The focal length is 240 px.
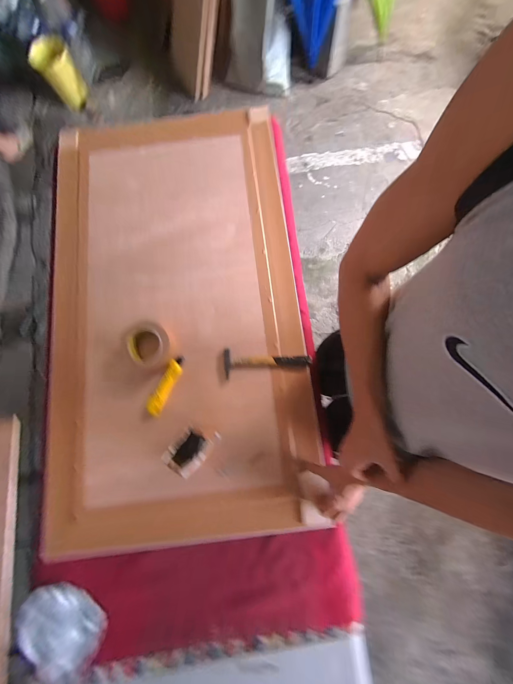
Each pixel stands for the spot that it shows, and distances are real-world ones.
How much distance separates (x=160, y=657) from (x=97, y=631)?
145mm

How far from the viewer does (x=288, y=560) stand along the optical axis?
0.56m

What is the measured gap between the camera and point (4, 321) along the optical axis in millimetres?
1506

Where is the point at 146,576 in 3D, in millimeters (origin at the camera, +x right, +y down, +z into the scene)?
(-248, 528, 552)

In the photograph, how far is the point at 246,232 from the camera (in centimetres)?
66.6

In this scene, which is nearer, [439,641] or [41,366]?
[439,641]

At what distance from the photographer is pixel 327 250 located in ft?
4.87

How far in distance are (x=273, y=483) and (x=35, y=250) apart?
82.39 inches

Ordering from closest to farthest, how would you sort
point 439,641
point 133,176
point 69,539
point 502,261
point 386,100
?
1. point 502,261
2. point 69,539
3. point 133,176
4. point 439,641
5. point 386,100

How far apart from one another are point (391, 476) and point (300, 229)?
56.85 inches

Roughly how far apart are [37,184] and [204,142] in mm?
1701

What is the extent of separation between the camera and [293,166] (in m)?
1.58

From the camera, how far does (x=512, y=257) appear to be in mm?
138

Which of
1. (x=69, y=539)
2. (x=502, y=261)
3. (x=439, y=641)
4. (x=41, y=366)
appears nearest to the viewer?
(x=502, y=261)

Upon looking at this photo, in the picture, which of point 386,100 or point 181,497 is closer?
point 181,497

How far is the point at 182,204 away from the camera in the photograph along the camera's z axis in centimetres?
67.2

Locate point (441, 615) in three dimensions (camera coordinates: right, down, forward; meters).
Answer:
(0.863, 1.275, 1.142)

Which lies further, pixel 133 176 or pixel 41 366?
pixel 41 366

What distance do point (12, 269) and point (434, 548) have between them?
9.306ft

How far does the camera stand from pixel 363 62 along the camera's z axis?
1737 millimetres

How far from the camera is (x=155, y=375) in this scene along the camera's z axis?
589 mm

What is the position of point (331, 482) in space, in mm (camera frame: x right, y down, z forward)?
(148, 278, 482)

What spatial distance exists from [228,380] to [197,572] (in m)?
0.44
